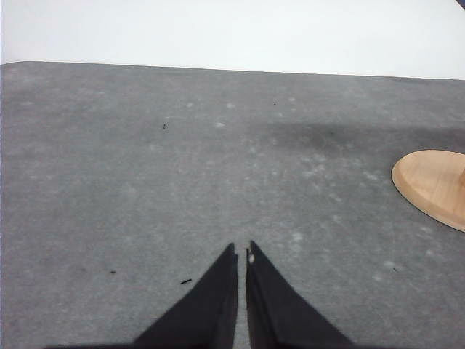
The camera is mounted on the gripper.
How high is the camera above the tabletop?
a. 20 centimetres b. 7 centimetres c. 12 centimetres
a.

